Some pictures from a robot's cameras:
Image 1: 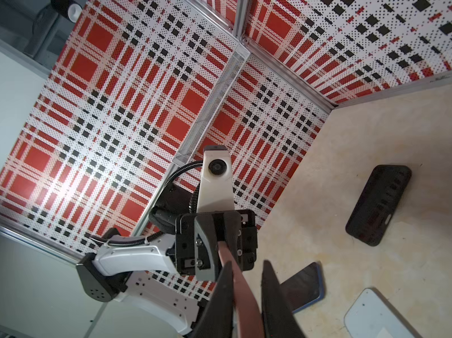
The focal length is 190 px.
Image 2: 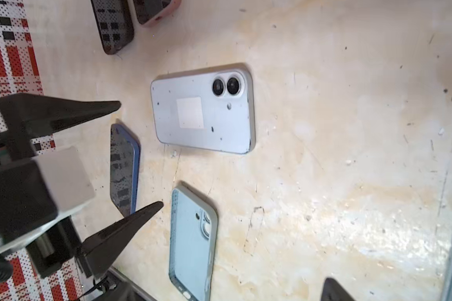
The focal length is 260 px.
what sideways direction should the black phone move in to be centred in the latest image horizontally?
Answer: right
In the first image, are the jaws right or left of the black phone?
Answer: left
